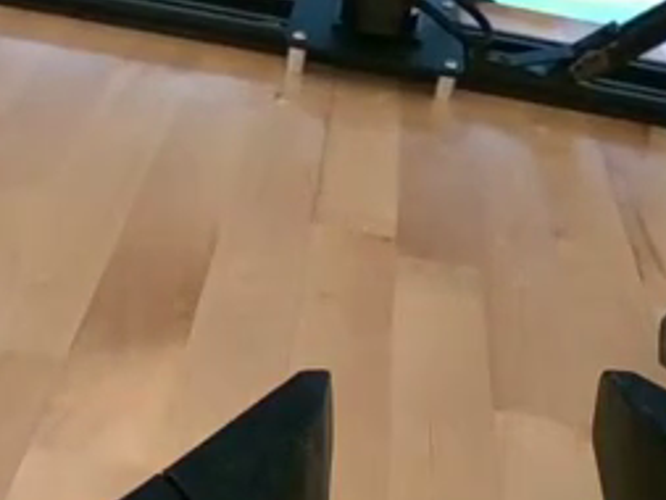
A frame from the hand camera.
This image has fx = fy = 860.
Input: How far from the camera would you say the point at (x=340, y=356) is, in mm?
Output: Maybe 393 millimeters.
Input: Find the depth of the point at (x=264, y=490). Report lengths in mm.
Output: About 75 millimeters.
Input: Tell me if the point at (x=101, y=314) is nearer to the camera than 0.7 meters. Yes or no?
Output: Yes
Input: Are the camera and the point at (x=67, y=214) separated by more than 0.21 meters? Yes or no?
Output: Yes
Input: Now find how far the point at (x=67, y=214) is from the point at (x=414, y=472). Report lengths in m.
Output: Just about 0.223 meters.
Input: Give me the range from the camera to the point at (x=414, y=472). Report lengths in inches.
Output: It's 13.7 inches away.
